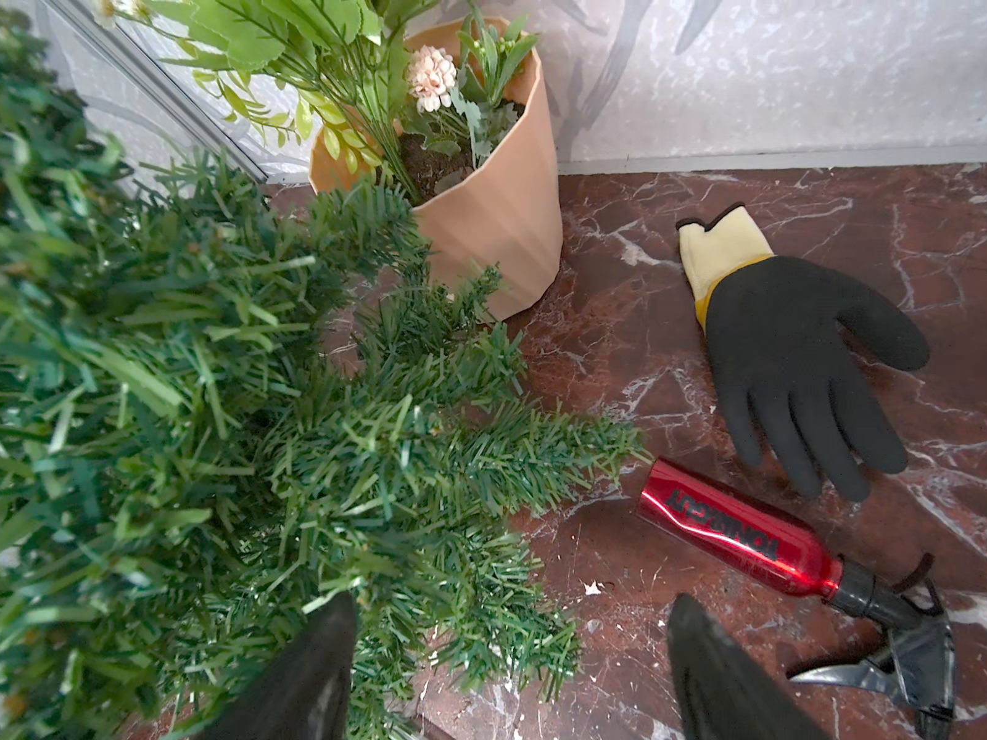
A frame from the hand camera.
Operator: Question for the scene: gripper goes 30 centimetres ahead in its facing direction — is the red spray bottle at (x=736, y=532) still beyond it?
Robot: no
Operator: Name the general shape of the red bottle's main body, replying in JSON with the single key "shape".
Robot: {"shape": "cylinder"}
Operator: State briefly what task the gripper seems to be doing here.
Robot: possibly tending or tidying around the plants
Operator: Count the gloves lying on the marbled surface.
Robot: one glove
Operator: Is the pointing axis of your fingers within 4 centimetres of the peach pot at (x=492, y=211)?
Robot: no
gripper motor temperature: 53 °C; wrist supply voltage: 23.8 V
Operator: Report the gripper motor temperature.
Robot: 53 °C
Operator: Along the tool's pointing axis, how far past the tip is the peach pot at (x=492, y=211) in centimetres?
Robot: 25.6 centimetres
